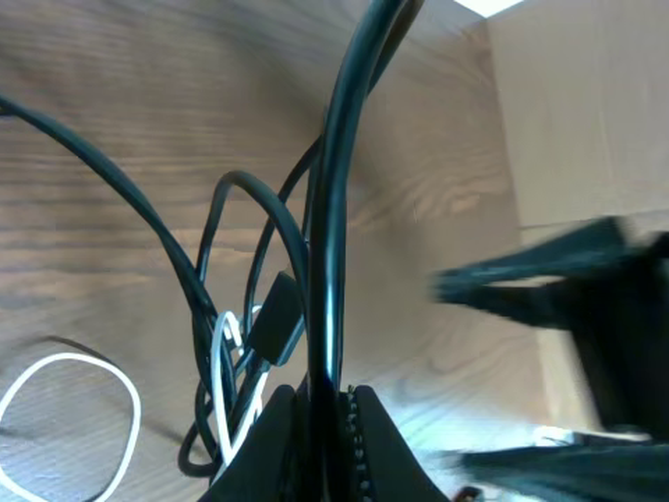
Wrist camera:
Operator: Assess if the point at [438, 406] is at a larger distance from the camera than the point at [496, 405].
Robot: Nope.
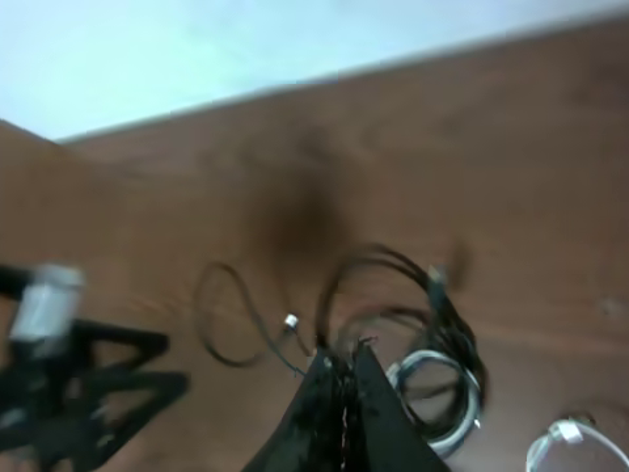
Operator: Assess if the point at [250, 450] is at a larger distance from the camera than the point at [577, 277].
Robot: Yep.
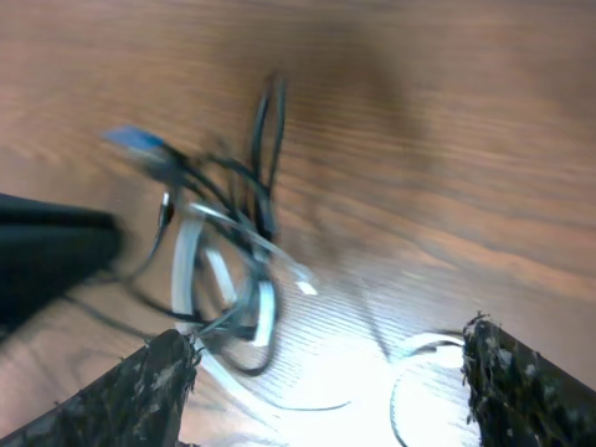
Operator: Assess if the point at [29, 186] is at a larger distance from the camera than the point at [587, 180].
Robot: Yep.
